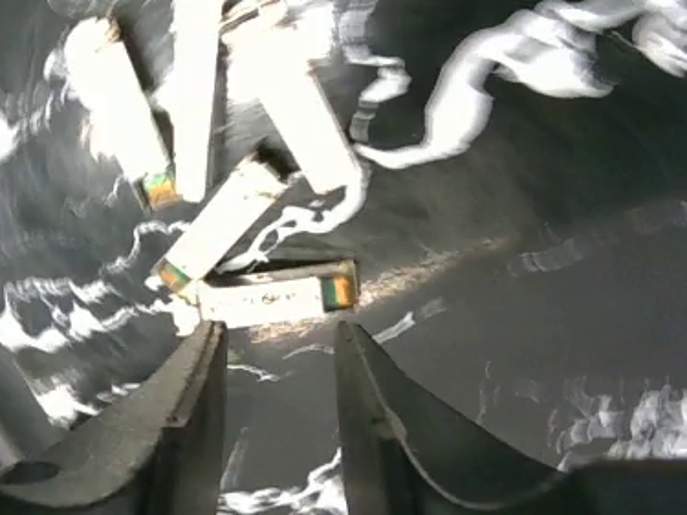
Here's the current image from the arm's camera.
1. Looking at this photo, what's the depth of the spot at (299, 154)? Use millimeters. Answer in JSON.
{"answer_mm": 200}
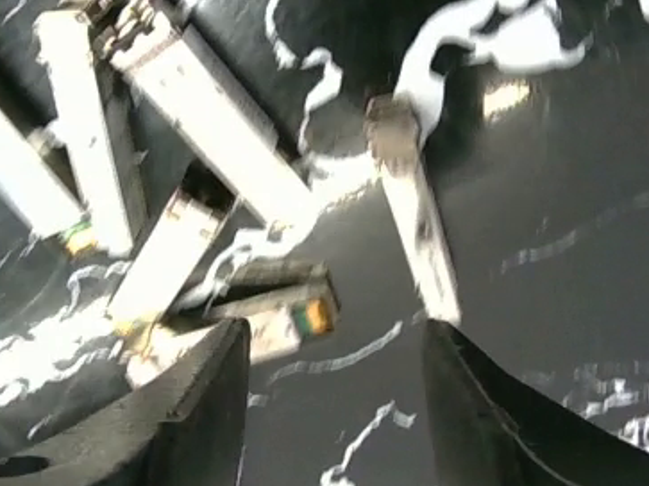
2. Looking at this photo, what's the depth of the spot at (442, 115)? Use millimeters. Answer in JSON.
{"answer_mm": 157}
